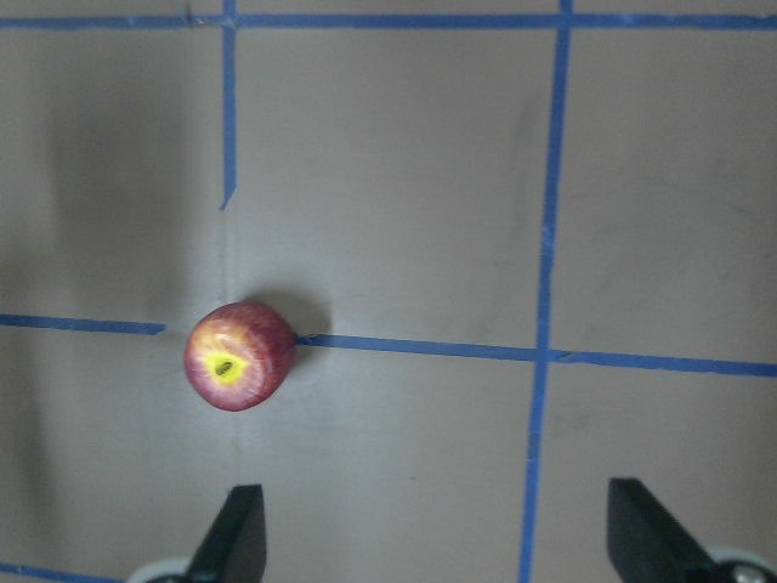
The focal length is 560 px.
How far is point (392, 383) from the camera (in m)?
0.44
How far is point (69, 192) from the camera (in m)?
0.45
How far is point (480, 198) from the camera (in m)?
0.41
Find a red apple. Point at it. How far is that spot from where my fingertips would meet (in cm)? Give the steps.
Where the fingertips would meet: pixel (432, 494), depth ≈ 16.0 cm
Red apple: pixel (238, 355), depth ≈ 39.4 cm
Forward = object depth - fingertip depth = 39.4 - 16.0 = 23.4 cm
Right of the fingertips ≈ -11.8 cm
Down from the fingertips ≈ -1.3 cm
Straight-line distance = √(forward² + right² + down²) = √(23.4² + (-11.8)² + (-1.3)²) = 26.2 cm
